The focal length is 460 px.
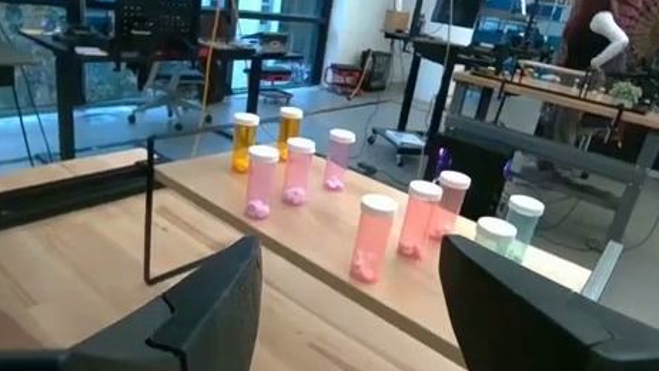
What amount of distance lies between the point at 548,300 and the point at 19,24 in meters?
3.999

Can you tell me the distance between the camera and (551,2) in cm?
393.8

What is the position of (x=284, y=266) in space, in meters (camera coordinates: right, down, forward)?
(-0.061, 0.108, 0.622)

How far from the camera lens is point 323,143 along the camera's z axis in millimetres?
3835

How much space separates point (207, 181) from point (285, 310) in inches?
7.04

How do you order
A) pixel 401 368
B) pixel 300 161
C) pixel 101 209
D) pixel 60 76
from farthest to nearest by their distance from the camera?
1. pixel 60 76
2. pixel 101 209
3. pixel 401 368
4. pixel 300 161

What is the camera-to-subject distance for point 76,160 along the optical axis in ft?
2.686

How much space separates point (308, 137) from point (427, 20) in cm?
131.6

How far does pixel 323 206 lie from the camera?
46.1 cm

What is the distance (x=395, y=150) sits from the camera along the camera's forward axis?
12.815 ft

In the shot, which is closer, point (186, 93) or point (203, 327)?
point (203, 327)

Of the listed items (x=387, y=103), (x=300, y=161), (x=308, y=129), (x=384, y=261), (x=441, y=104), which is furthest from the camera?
(x=387, y=103)

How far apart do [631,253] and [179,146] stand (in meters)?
3.011

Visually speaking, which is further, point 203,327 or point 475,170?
point 475,170

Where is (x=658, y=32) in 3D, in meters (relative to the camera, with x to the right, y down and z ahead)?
(2.714, -1.268, 3.845)

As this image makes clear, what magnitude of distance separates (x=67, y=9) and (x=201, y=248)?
355.0 centimetres

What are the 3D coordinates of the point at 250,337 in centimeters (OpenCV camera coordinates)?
(-1.6, 3.0, 9.3)

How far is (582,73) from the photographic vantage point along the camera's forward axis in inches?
112.94

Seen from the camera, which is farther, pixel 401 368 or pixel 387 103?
pixel 387 103

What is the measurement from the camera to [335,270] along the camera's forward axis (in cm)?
35.9

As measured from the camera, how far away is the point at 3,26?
3.113m

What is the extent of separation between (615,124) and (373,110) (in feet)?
8.725

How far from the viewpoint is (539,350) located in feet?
0.226
